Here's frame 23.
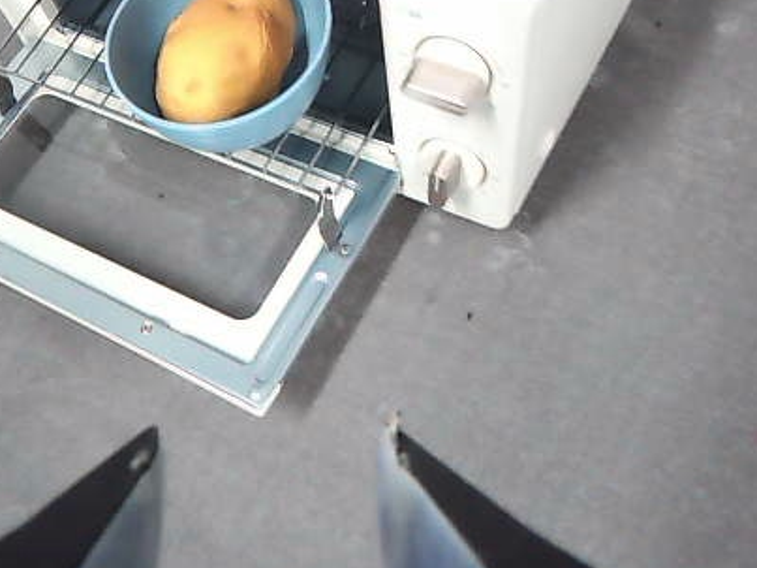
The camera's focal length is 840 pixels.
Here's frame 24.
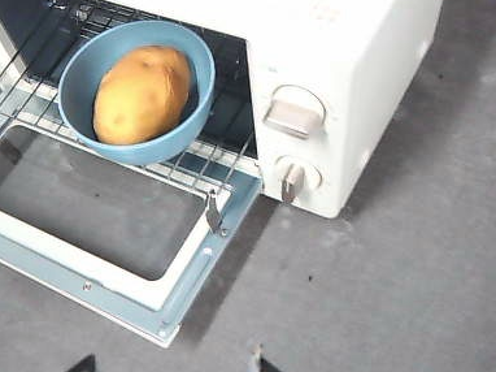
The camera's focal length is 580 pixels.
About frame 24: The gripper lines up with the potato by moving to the left.
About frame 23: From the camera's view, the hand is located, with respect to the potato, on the right.
